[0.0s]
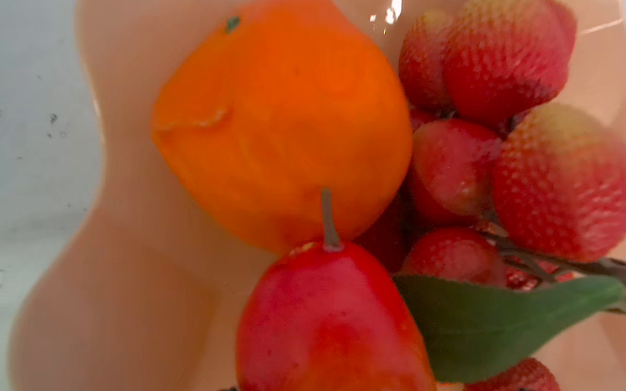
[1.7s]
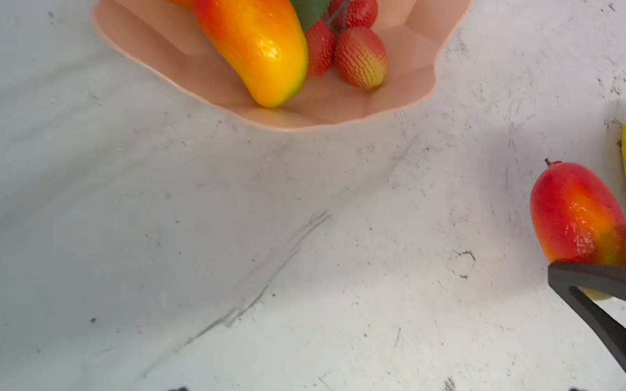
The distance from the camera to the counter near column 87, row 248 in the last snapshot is 25.4 cm.
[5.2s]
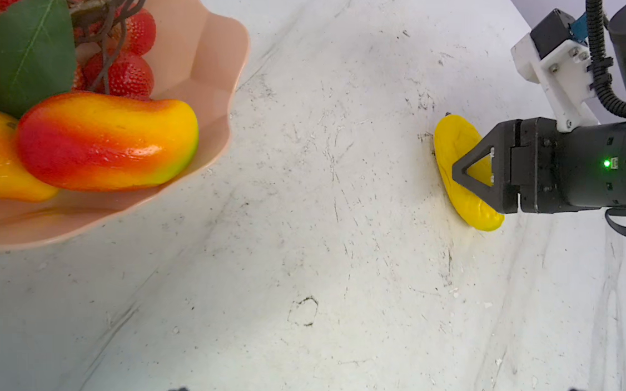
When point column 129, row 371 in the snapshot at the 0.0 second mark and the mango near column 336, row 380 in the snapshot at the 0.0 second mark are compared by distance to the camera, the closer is the mango near column 336, row 380 in the snapshot at the 0.0 second mark.
